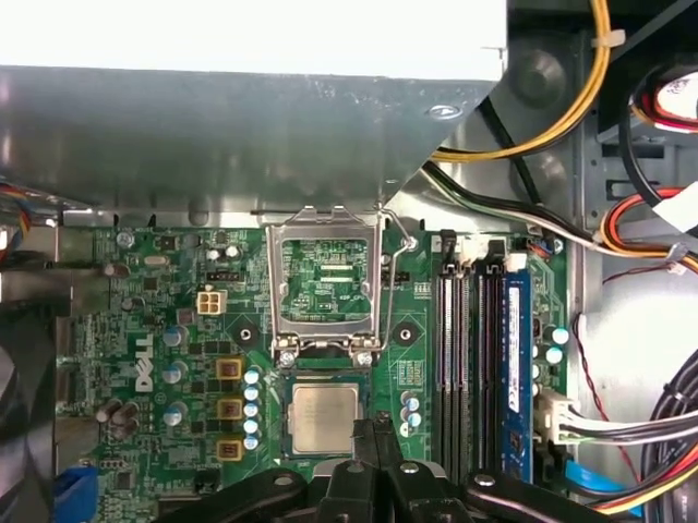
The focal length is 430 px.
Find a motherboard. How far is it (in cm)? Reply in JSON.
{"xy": [197, 400], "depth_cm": 20.1}
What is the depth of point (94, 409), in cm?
19.8
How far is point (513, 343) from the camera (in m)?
0.190
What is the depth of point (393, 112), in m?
0.079
